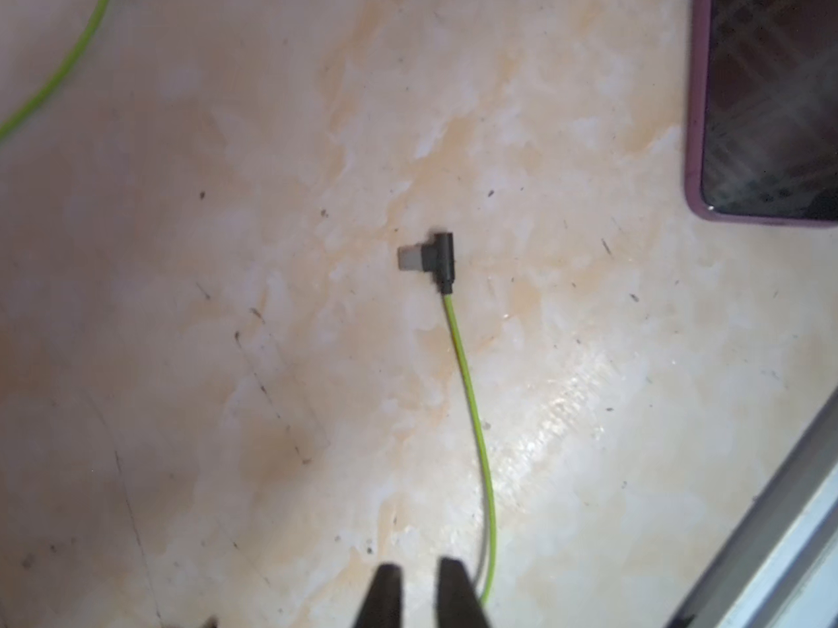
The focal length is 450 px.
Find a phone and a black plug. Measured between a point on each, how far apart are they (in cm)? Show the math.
Phone: at (786, 1), depth ~ 17.2 cm
Black plug: at (429, 257), depth ~ 17.0 cm
Offset in the image plane ~ 16.7 cm
Depth offset = 17.2 - 17.0 = 0.2 cm
Total distance = sqrt(offset in the image plane**2 + depth offset**2) = sqrt(16.7**2 + 0.2**2) = 16.7 cm
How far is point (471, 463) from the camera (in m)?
0.173
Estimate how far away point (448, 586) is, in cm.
8.4
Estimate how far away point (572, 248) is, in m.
0.174
